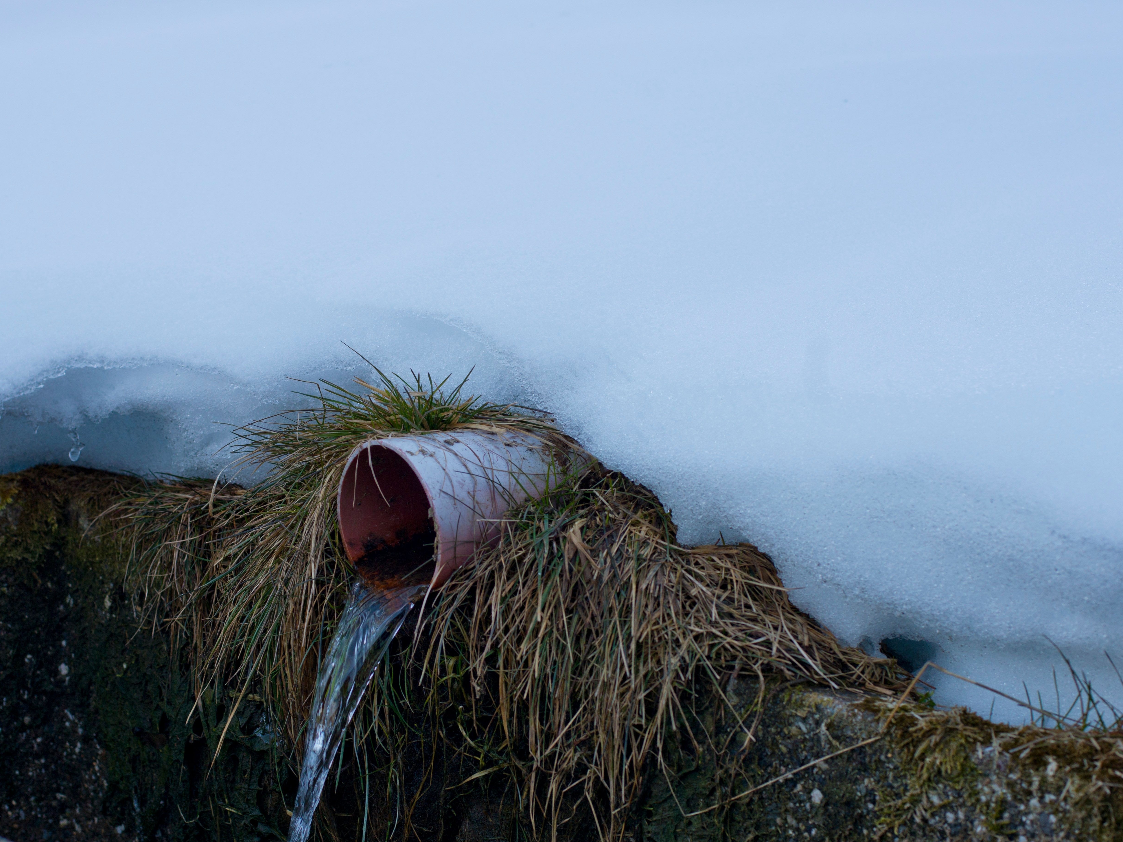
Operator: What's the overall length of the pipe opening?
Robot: 10.5 cm.
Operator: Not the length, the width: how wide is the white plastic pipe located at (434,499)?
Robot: 10.0 cm.
